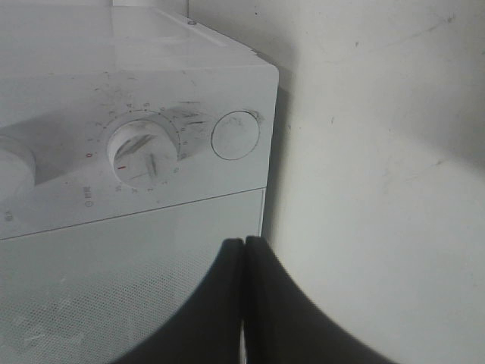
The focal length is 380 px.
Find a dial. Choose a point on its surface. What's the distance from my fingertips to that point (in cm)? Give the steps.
Where the fingertips would meet: pixel (243, 266), depth: about 12.0 cm
Dial: pixel (142, 151), depth: about 21.0 cm
Ahead = object depth - fingertip depth = 21.0 - 12.0 = 9.0 cm
Right of the fingertips: about -5.6 cm
Down from the fingertips: about -4.0 cm
Distance = sqrt(ahead^2 + right^2 + down^2) = sqrt(9.0^2 + (-5.6)^2 + (-4.0)^2) = 11.3 cm
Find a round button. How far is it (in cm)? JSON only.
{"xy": [236, 132], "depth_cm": 25.2}
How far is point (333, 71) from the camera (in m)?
0.224
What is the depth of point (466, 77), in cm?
15.1
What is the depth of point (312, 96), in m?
0.246
